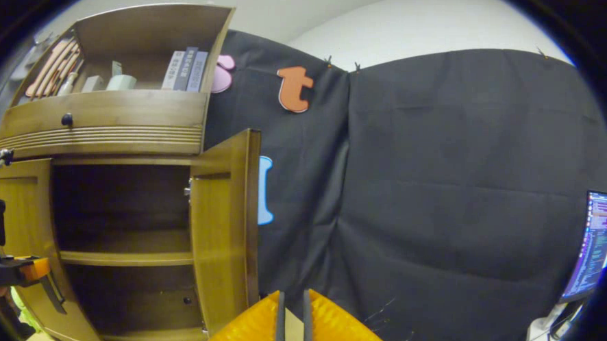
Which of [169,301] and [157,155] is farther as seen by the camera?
[169,301]

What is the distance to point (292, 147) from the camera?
91.5 cm

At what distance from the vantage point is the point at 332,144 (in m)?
0.987

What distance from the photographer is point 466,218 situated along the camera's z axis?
54.9 cm

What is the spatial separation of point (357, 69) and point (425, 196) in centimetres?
82.5

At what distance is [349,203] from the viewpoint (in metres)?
0.950

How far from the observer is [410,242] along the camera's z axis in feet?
2.239

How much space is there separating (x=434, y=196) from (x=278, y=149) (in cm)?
62.2

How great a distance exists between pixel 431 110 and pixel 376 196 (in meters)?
0.456

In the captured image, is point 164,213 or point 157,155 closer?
point 157,155

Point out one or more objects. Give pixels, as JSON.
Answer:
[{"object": "lit monitor", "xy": [595, 244]}]

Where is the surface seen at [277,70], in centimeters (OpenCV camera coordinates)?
(-11.0, -53.2, 92.6)

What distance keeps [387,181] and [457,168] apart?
0.289 meters

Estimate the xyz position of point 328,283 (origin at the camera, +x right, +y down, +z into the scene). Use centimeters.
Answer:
(13.1, 62.0, 94.2)

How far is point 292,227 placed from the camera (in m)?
0.875

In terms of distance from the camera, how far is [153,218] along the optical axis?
1.738 feet

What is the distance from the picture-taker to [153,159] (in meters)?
0.315
